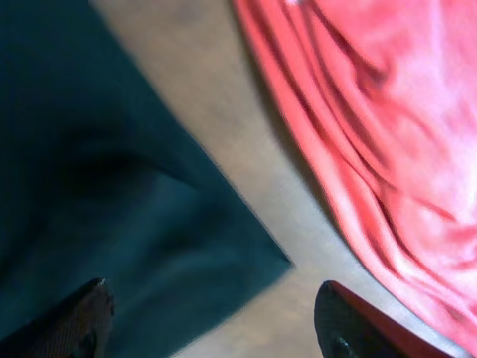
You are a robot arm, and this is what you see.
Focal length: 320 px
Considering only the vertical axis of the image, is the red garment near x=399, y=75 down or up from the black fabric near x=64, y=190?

up

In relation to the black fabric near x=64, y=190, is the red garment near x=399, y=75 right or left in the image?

right

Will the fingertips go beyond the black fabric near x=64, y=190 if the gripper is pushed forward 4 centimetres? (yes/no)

no

